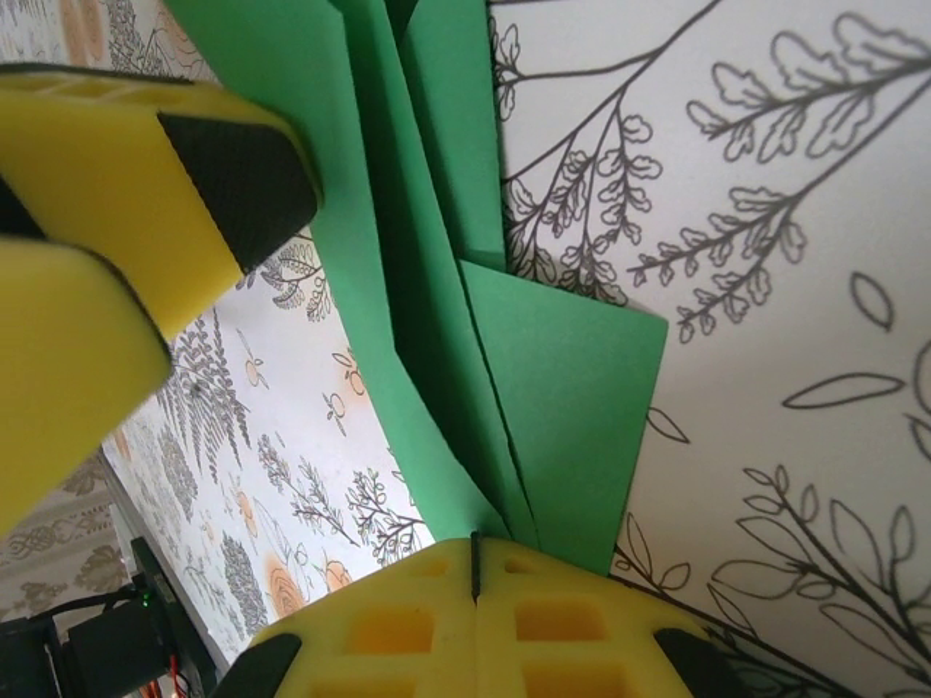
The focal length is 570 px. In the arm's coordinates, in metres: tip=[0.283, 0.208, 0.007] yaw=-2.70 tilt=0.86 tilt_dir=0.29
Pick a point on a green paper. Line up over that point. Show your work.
Green paper: at (573, 359)
Going straight down, the gripper lands at: (489, 557)
Gap right in the picture ~ 0.018 m
Gap up in the picture ~ 0.040 m
Picture right, in the arm's axes = (cos(yaw), sin(yaw)) = (cos(-2.70), sin(-2.70)) = (-0.904, -0.427)
Picture up, in the arm's axes = (-sin(yaw), cos(yaw)) = (0.427, -0.904)
Move = gap right * picture right + gap up * picture up = 0.018 * (-0.904, -0.427) + 0.040 * (0.427, -0.904) = (0.001, -0.044) m
Target = tip + move = (0.283, 0.208) + (0.001, -0.044) = (0.284, 0.164) m
Length of the move = sqrt(0.001**2 + (-0.044)**2) = 0.044 m
Lined up before moving (within 0.02 m)? 0.044 >= 0.02, so no
